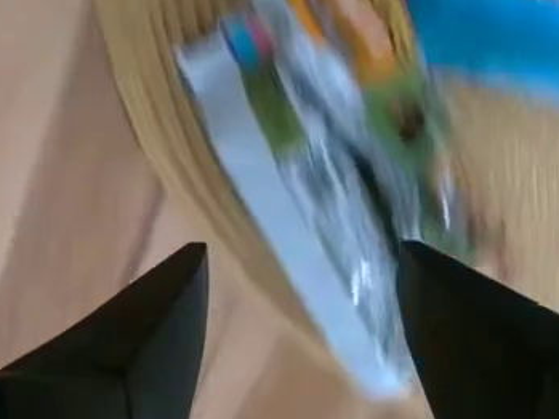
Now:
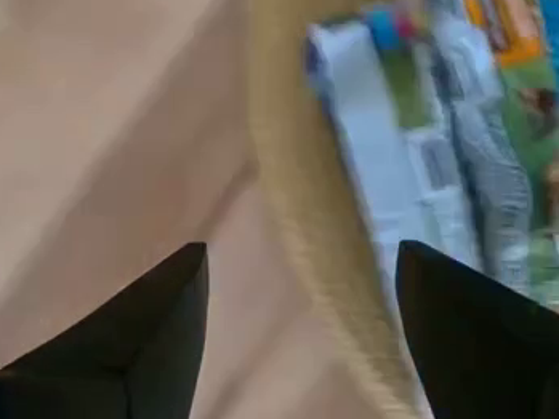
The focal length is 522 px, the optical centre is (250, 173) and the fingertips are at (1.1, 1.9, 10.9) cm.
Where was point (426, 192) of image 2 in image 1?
[312, 209]
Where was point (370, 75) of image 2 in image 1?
[237, 99]
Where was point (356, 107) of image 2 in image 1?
[232, 134]
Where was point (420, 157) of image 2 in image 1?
[299, 180]
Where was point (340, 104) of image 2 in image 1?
[215, 136]
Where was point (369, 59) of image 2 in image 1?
[232, 81]
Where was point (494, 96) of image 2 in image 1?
[357, 108]
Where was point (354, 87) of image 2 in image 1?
[225, 112]
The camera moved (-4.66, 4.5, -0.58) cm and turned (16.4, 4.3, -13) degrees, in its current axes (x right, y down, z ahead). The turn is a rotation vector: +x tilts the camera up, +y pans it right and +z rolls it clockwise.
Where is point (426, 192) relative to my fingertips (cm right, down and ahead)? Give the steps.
Match in image 1: (312, 209)
Lens distortion: small
Corrected for the turn = (312, 209) rotated by (-16.4, -4.3, 13) degrees = (247, 374)
Parallax in y = 374 - 192 = 182 px
Pixels from centre = 374 - 173 = 201 px
Depth = (focal length * move down - pixels from centre * move ahead) / parallax = (522 * 4.5 - 201 * (-0.58)) / 182 = (2349 - (-116.58)) / 182 = 2465.58 / 182 = 13.5 cm
Right of the camera = (x - centre x) * depth / focal length = (426 - 250) * 13.5 / 522 = 4.6 cm
Down from the camera = (y - centre y) * depth / focal length = (192 - 173) * 13.5 / 522 = 0.5 cm
From the fingertips = (right, down, depth) - fingertips = (4.6, 0.5, 13.5) - (1.1, 1.9, 10.9) = (3.5, -1.4, 2.6) cm
Between the fingers? no
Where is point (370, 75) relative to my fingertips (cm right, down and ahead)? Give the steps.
Match in image 1: (237, 99)
Lens distortion: small
Corrected for the turn = (237, 99) rotated by (-16.4, -4.3, 13) degrees = (198, 243)
Parallax in x = 198 - 370 = -172 px
Pixels from centre = 198 - 250 = -52 px
Depth = (focal length * move right - pixels from centre * move ahead) / parallax = (522 * (-4.66) - (-52) * (-0.58)) / (-172) = (-2432.52 - 30.16) / (-172) = -2462.68 / (-172) = 14.3 cm
Right of the camera = (x - centre x) * depth / focal length = (370 - 250) * 14.3 / 522 = 3.3 cm
Down from the camera = (y - centre y) * depth / focal length = (75 - 173) * 14.3 / 522 = -2.7 cm
From the fingertips = (right, down, depth) - fingertips = (3.3, -2.7, 14.3) - (1.1, 1.9, 10.9) = (2.2, -4.6, 3.4) cm
Between the fingers? no
